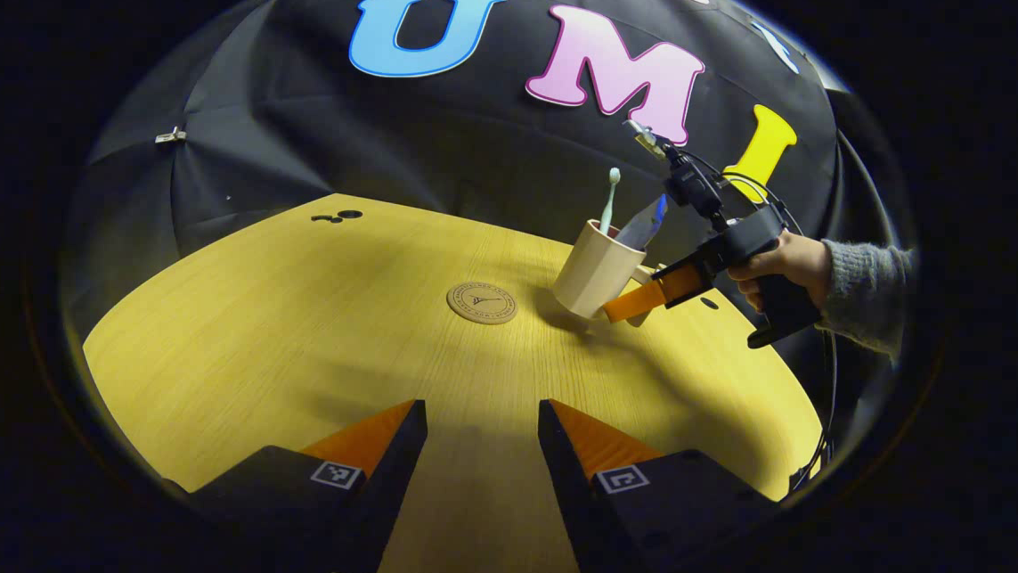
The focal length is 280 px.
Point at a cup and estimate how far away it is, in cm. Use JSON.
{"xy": [592, 270], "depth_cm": 29.0}
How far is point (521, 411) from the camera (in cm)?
21.7
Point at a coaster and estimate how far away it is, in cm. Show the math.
Location: (481, 302)
Endpoints: (448, 303), (517, 303)
Size in the image = 517 - 448 = 69 px
Physical size ≈ 9.0 cm
Depth = focal length · physical size / size in the image = 280 · 9.0 / 69 = 36.5 cm
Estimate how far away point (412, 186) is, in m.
0.607
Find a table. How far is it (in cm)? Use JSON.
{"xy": [346, 327], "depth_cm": 26.0}
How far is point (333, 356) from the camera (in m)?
0.222
